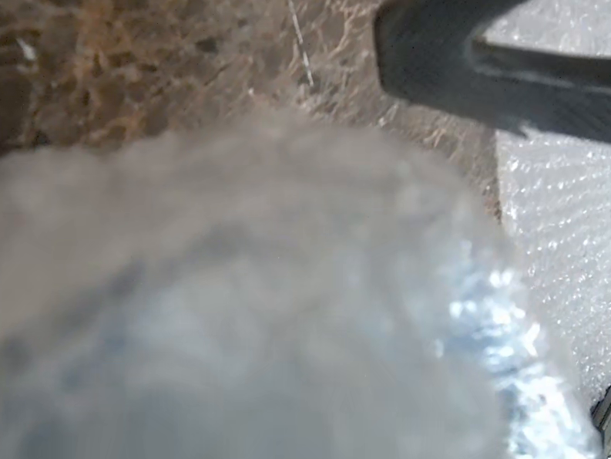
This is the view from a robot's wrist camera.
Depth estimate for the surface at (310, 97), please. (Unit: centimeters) 12.9 centimeters
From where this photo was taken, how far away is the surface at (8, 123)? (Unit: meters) 0.078 meters
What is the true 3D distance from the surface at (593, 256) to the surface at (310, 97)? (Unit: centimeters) 24.6 centimeters
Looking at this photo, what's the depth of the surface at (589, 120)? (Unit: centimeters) 9.3 centimeters
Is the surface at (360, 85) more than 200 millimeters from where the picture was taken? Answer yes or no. No
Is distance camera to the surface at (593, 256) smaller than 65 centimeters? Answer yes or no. Yes
